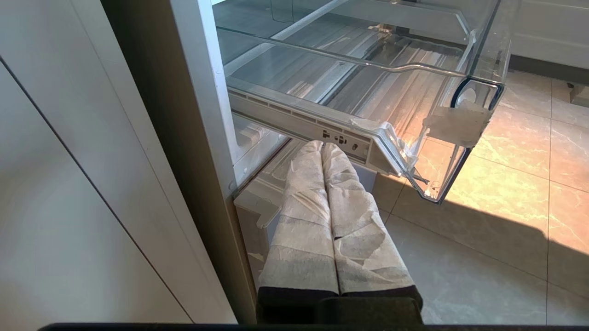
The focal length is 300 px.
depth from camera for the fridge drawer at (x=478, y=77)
approx. 21.4 cm

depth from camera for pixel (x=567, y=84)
approx. 205.8 cm

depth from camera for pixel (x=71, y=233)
approx. 22.9 cm

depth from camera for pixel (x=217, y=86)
approx. 27.9 cm

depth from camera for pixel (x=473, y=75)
approx. 21.8 cm

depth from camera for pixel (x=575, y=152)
approx. 160.6 cm

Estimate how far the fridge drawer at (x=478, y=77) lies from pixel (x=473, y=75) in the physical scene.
approx. 0.5 cm

